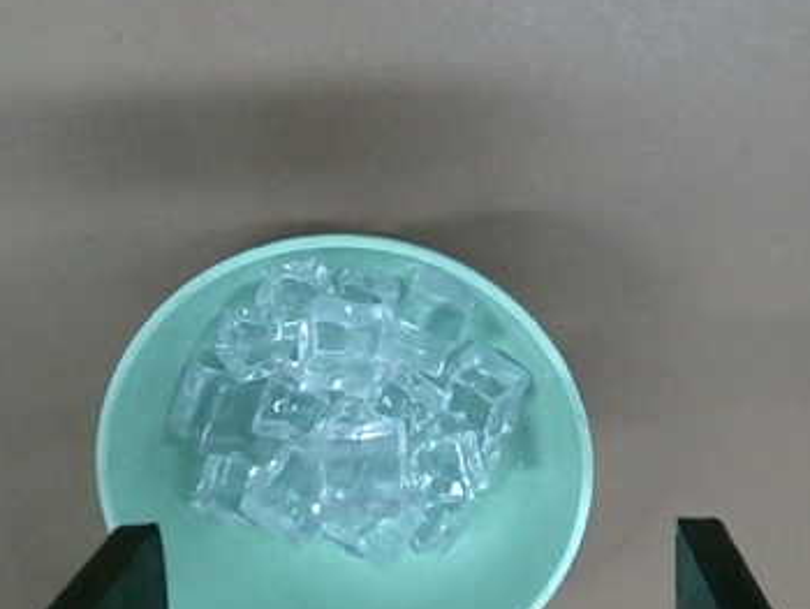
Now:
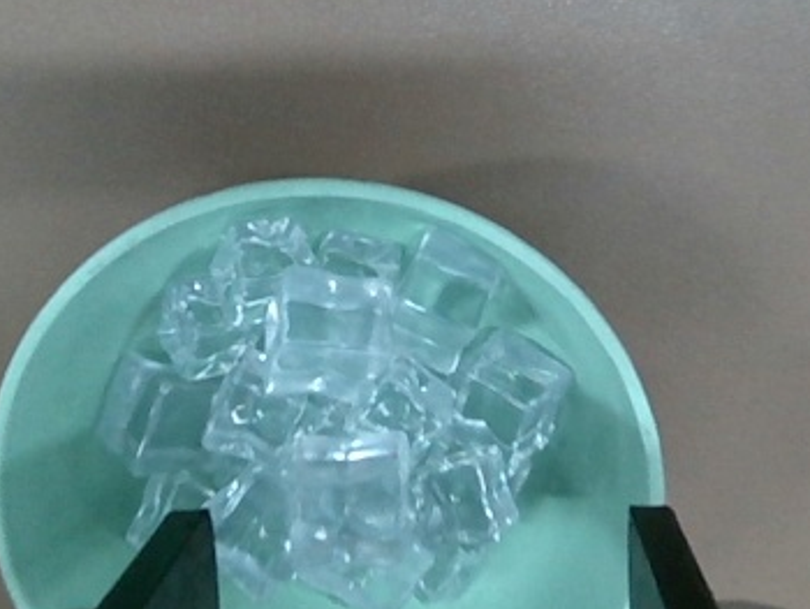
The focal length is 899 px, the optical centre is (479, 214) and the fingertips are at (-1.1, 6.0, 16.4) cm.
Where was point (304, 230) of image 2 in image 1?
[326, 268]
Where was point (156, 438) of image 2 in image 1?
[215, 426]
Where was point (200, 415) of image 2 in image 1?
[249, 408]
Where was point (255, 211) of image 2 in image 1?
[290, 256]
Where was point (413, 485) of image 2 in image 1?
[409, 458]
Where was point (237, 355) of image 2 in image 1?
[276, 363]
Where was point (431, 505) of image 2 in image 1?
[423, 474]
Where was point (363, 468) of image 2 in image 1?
[371, 445]
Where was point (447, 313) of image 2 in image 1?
[435, 330]
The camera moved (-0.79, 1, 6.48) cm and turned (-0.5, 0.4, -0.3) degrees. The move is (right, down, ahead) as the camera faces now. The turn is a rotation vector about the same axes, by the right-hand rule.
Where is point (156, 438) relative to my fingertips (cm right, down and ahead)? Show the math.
In image 1: (215, 426)
Lens distortion: small
With the camera's turn undone = (215, 426) rotated by (0.5, -0.4, 0.3) degrees = (208, 417)
Shift in x = 208 − 156 = 52 px
Pixels from centre = 208 − 479 = -271 px
Depth = (focal length × move right − pixels from centre × move ahead) ÷ shift = (899 × (-0.79) − (-271) × 6.48) ÷ 52 = (-710.21 − (-1756.08)) ÷ 52 = 1045.87 ÷ 52 = 20.1 cm
Right of the camera = (x − centre x) × depth ÷ focal length = (156 − 479) × 20.1 ÷ 899 = -7.2 cm
Down from the camera = (y − centre y) × depth ÷ focal length = (438 − 214) × 20.1 ÷ 899 = 5.0 cm
From the fingertips = (right, down, depth) − fingertips = (-7.2, 5.0, 20.1) − (-1.1, 6.0, 16.4) = (-6.1, -1.0, 3.7) cm
Between the fingers? no
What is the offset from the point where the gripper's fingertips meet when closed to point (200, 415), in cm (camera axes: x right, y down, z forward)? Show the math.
In image 1: (249, 408)
Lens distortion: small
With the camera's turn undone = (249, 408) rotated by (0.5, -0.4, 0.3) degrees = (242, 399)
Shift in x = 242 − 200 = 42 px
Pixels from centre = 242 − 479 = -237 px
Depth = (focal length × move right − pixels from centre × move ahead) ÷ shift = (899 × (-0.79) − (-237) × 6.48) ÷ 42 = (-710.21 − (-1535.76)) ÷ 42 = 825.55 ÷ 42 = 19.7 cm
Right of the camera = (x − centre x) × depth ÷ focal length = (200 − 479) × 19.7 ÷ 899 = -6.1 cm
Down from the camera = (y − centre y) × depth ÷ focal length = (415 − 214) × 19.7 ÷ 899 = 4.4 cm
From the fingertips = (right, down, depth) − fingertips = (-6.1, 4.4, 19.7) − (-1.1, 6.0, 16.4) = (-5.0, -1.6, 3.3) cm
Between the fingers? no
